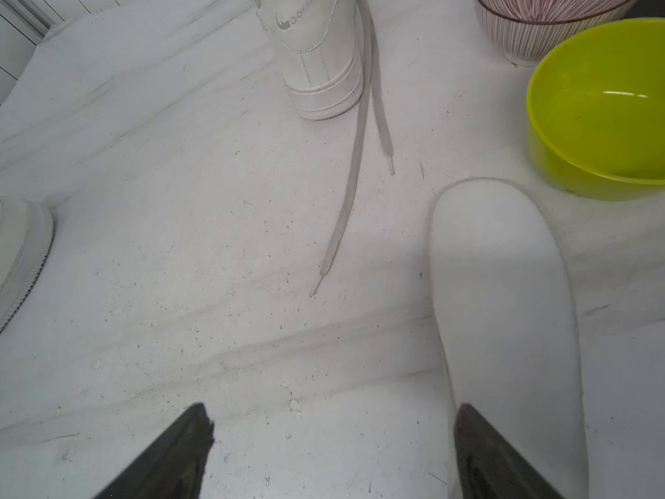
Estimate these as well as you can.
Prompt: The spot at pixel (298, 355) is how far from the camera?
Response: 0.231 meters

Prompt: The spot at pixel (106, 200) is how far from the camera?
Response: 0.360 meters

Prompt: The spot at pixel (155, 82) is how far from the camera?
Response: 0.423 meters

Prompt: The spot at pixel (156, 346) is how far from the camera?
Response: 0.269 meters

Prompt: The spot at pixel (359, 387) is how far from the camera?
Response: 0.211 meters

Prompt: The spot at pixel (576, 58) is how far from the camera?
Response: 0.209 meters

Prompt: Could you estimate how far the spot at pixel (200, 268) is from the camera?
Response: 0.286 meters

